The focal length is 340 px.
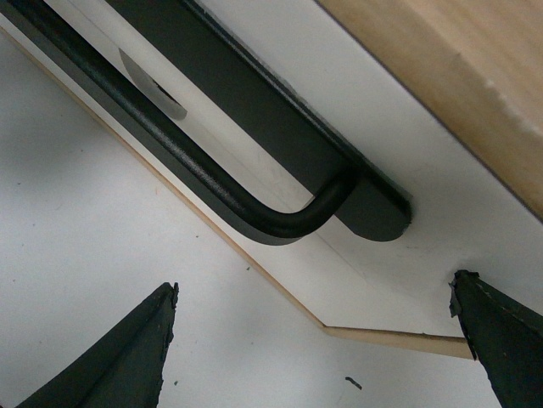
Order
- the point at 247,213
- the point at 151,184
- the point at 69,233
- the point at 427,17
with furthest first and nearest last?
1. the point at 151,184
2. the point at 69,233
3. the point at 247,213
4. the point at 427,17

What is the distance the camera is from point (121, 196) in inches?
9.67

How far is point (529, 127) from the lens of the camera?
0.203 feet

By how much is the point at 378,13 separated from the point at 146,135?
0.061m

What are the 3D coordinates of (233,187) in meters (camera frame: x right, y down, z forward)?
(-0.010, -0.005, 0.085)

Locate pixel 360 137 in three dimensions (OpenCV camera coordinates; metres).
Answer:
(0.022, -0.018, 0.084)

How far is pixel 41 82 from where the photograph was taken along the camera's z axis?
0.836 ft

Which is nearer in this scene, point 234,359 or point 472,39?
point 472,39

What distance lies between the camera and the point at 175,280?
23.9cm

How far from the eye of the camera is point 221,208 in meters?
0.087

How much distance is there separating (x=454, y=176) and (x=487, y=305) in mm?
36

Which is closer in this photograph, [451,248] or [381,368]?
[451,248]

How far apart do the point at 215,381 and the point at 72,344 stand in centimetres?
9.4

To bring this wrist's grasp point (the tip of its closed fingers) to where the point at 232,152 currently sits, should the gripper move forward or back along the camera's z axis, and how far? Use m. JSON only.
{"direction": "forward", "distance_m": 0.034}

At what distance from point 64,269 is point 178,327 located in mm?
84

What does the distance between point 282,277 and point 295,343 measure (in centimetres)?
5.9

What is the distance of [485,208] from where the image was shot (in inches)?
3.02

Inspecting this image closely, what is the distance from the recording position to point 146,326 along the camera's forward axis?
3.20 inches

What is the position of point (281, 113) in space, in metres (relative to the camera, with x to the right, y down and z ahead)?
(0.003, -0.025, 0.090)

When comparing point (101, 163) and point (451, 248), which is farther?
point (101, 163)

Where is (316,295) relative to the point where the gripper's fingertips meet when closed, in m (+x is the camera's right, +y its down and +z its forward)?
(0.020, 0.032, 0.109)

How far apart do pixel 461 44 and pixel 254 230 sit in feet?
0.191

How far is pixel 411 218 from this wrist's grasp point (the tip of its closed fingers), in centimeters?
3.7

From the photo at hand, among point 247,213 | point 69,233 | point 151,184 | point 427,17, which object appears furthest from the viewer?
point 151,184

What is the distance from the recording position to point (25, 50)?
0.830 ft

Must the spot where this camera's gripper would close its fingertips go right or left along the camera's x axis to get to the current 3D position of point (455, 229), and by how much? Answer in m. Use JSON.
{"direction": "right", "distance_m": 0.040}

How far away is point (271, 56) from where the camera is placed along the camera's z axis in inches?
3.28
